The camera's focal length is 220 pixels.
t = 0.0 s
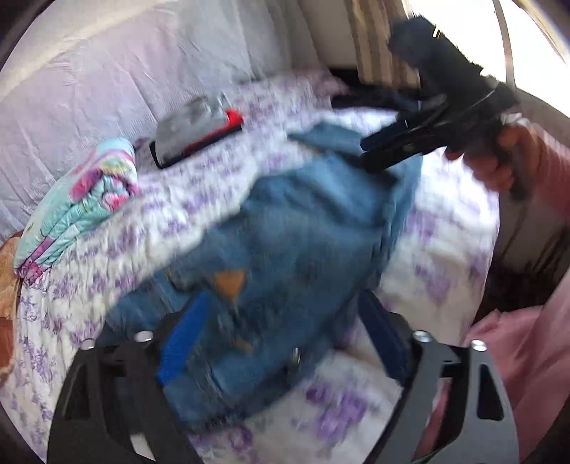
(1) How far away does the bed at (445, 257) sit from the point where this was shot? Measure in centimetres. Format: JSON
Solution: {"estimate_cm": 17.5}
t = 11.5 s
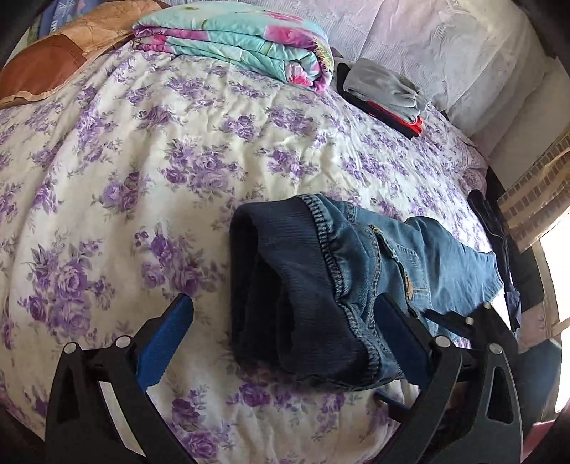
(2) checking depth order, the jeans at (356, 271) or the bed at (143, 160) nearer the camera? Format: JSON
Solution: {"estimate": "jeans"}
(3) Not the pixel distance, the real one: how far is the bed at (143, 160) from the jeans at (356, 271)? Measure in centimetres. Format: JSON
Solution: {"estimate_cm": 18.8}
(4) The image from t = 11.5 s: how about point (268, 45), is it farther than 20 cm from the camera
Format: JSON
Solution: {"estimate": true}
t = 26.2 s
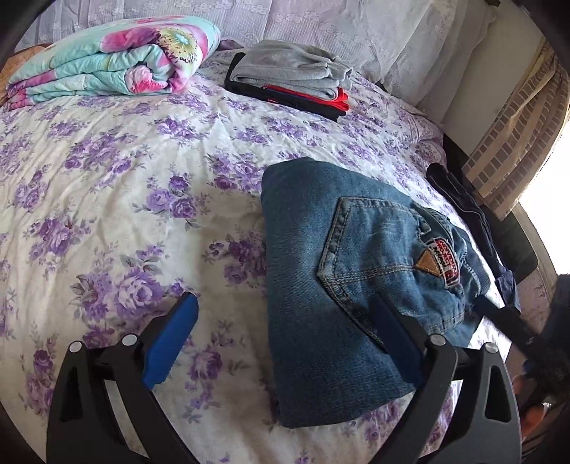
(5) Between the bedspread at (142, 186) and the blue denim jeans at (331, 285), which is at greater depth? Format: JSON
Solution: {"estimate": "bedspread"}
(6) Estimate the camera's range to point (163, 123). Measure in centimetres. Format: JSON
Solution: {"estimate_cm": 18.9}
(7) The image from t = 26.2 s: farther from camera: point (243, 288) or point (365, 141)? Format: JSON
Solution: {"estimate": "point (365, 141)"}
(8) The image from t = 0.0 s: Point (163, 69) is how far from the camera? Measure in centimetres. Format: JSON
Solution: {"estimate_cm": 56.0}
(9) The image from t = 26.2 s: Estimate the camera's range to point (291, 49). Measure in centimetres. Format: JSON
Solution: {"estimate_cm": 36.4}
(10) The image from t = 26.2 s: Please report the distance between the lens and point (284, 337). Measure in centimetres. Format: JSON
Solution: {"estimate_cm": 10.1}
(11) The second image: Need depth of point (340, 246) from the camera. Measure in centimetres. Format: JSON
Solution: {"estimate_cm": 13.3}
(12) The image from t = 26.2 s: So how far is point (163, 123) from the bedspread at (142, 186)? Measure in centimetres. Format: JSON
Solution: {"estimate_cm": 9.8}
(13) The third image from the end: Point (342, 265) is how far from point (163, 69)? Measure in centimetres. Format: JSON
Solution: {"estimate_cm": 90.8}
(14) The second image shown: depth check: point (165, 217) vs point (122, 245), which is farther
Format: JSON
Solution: {"estimate": "point (165, 217)"}
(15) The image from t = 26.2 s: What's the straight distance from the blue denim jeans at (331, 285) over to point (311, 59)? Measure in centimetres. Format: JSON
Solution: {"estimate_cm": 47.5}
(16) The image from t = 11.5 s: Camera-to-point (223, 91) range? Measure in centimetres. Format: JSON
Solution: {"estimate_cm": 25.6}
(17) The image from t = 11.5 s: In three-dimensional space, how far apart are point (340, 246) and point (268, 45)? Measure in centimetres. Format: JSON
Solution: {"estimate_cm": 40.4}
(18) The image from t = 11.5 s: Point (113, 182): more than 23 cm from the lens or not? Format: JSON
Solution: {"estimate": false}
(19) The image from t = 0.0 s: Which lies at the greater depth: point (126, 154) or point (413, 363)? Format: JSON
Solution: {"estimate": "point (126, 154)"}
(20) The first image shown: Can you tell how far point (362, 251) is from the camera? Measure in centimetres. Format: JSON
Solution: {"estimate_cm": 17.6}
